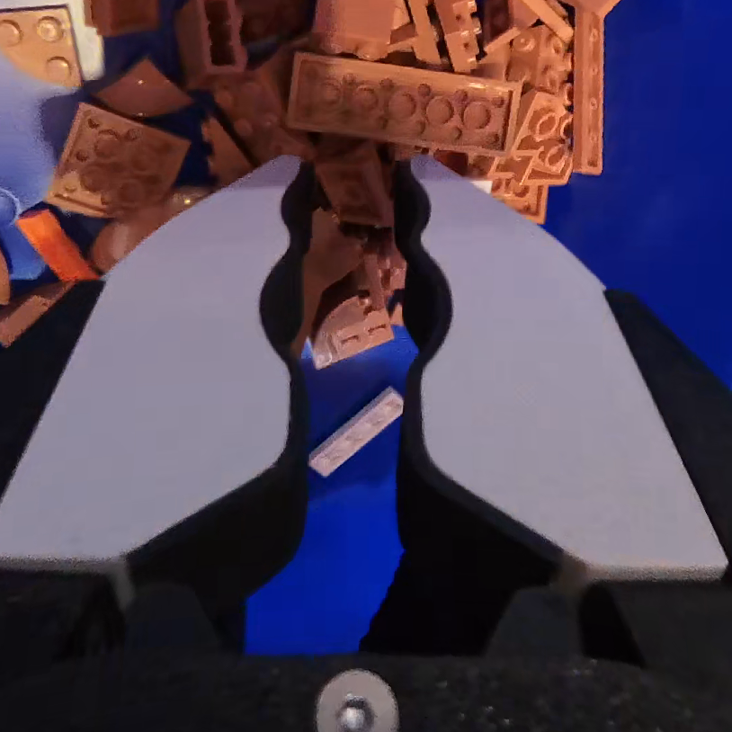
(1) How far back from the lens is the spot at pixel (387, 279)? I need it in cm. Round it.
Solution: About 17 centimeters from the camera.
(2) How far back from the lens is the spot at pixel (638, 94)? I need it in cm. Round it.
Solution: About 15 centimeters from the camera.
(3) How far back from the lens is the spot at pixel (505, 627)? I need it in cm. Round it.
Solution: About 6 centimeters from the camera.
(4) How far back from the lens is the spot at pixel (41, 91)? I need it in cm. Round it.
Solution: About 14 centimeters from the camera.
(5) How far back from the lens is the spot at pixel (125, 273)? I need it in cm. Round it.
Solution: About 9 centimeters from the camera.
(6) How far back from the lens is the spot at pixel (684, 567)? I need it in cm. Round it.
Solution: About 7 centimeters from the camera.
